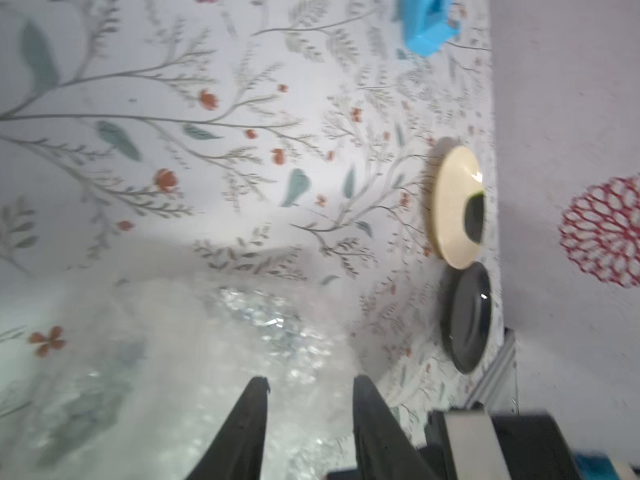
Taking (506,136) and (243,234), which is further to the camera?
(506,136)

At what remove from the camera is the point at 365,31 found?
0.234m

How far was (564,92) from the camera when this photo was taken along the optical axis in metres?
0.442

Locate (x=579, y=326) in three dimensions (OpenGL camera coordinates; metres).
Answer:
(0.487, -0.153, -0.504)

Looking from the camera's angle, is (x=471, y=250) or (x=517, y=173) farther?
(x=517, y=173)

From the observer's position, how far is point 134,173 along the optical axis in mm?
136

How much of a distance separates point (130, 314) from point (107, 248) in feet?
0.110

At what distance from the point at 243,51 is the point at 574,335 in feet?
2.285

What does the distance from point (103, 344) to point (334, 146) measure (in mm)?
187

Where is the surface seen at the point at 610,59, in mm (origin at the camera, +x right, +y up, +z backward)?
(436, 253, -399)

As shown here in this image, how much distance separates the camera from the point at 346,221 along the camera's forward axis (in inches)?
9.03

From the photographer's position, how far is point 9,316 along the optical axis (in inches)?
4.42

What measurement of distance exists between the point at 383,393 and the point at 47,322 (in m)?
0.275

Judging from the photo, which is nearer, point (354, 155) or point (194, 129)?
point (194, 129)

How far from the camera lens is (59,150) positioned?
11.9 cm

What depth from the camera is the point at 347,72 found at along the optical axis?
8.71 inches

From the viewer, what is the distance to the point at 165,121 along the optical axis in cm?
14.3

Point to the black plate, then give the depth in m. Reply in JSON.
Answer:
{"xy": [468, 320], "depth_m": 0.420}
